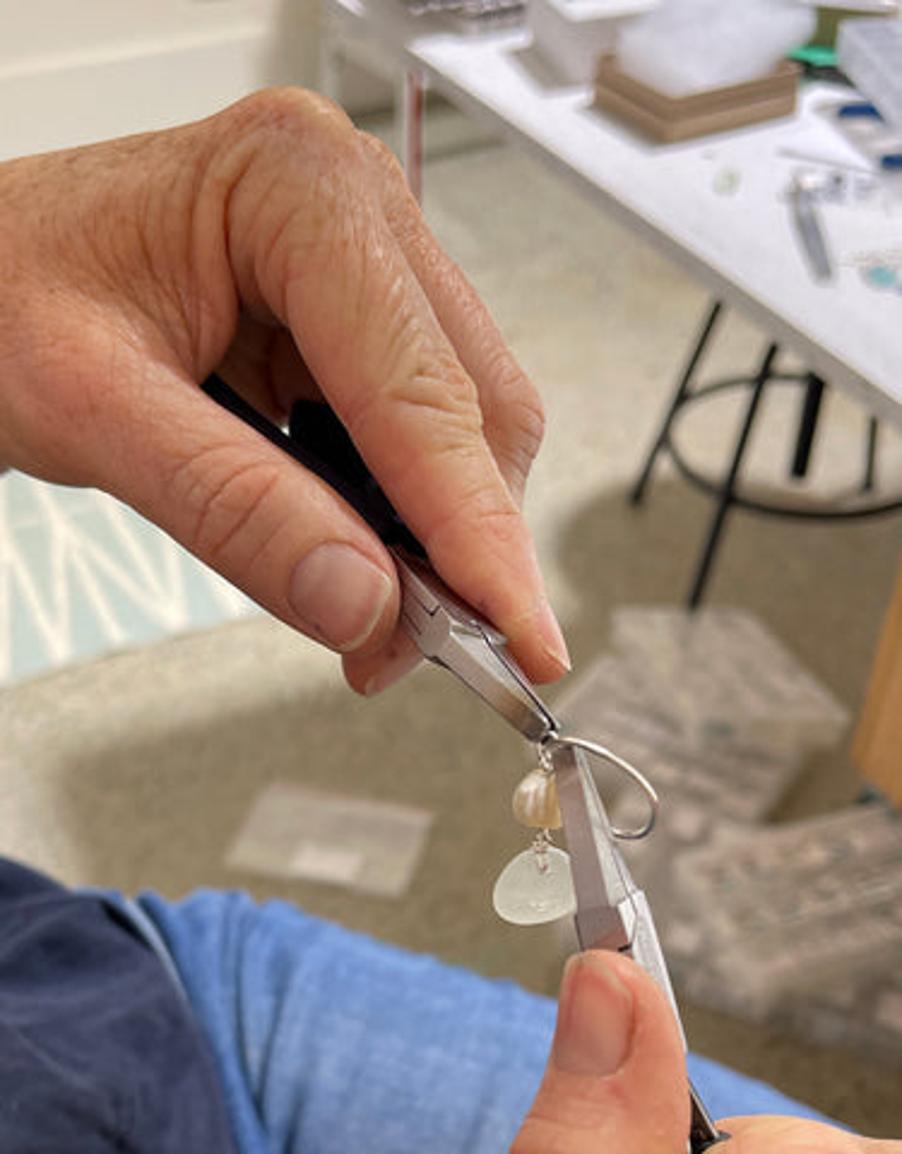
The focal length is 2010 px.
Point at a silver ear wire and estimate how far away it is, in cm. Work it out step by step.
Position in the image: (616, 765)
Edges: (549, 734), (655, 821)
Span in the image = sqrt((655 - 549)^2 + (821 - 734)^2) = 137 px
Real span: about 2.1 cm
Depth = focal length * real span / span in the image = 2010 * 2.1 / 137 = 30.8 cm
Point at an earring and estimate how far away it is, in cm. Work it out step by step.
Position in the image: (539, 861)
Edges: (532, 924), (542, 751)
Span in the image = sqrt((542 - 532)^2 + (924 - 751)^2) = 173 px
Real span: about 2.7 cm
Depth = focal length * real span / span in the image = 2010 * 2.7 / 173 = 31.4 cm
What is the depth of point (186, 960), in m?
0.428
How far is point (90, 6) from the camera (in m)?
0.335
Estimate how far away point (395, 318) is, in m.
0.317
